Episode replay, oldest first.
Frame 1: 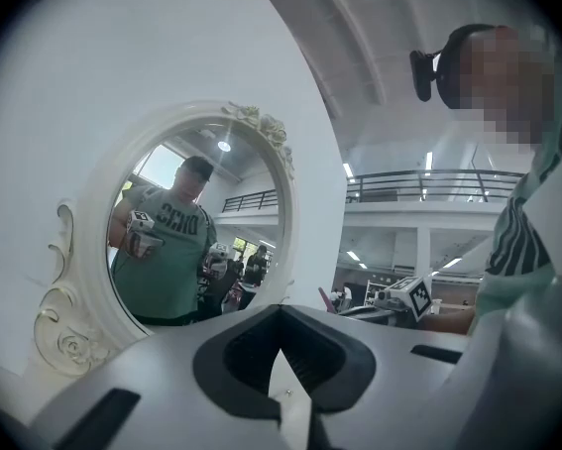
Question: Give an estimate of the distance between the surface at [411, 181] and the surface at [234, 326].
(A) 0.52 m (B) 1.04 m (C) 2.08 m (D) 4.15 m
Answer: (D) 4.15 m

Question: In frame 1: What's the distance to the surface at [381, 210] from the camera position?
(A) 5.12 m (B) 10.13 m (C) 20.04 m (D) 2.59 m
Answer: (D) 2.59 m

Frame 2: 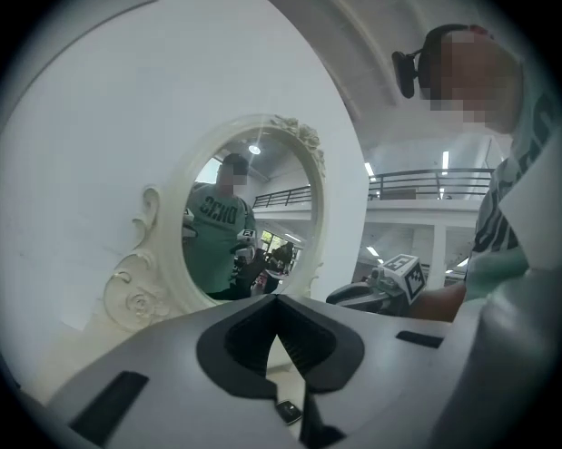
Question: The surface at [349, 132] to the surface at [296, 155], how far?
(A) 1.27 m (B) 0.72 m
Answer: (B) 0.72 m

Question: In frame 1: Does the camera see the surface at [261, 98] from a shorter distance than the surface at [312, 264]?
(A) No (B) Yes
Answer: (B) Yes

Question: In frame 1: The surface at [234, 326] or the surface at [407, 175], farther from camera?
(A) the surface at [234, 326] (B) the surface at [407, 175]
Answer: (B) the surface at [407, 175]

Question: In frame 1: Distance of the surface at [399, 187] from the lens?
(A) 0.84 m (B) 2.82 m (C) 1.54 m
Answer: (B) 2.82 m

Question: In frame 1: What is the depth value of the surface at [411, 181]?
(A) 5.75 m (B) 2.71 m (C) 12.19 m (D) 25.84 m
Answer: (B) 2.71 m

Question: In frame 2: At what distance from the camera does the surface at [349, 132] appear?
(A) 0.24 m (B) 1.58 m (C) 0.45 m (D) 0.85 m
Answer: (D) 0.85 m

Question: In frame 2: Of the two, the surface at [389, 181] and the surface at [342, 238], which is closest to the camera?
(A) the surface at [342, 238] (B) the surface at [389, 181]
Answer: (A) the surface at [342, 238]

